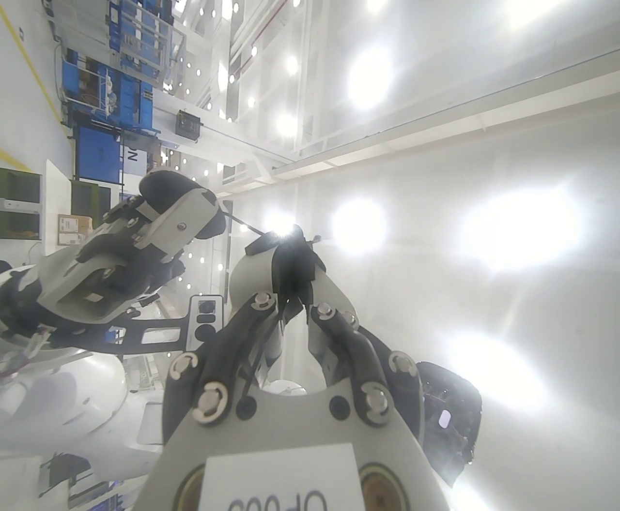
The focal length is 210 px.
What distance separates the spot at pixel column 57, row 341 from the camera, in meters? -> around 0.147 m
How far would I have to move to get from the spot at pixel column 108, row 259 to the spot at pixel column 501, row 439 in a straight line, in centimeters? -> around 286.4 cm
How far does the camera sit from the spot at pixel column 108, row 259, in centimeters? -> around 14.0 cm
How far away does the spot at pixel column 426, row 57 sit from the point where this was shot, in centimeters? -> around 225.8 cm
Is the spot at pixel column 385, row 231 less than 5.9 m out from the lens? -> yes
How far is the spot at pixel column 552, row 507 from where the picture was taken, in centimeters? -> around 152.1 cm
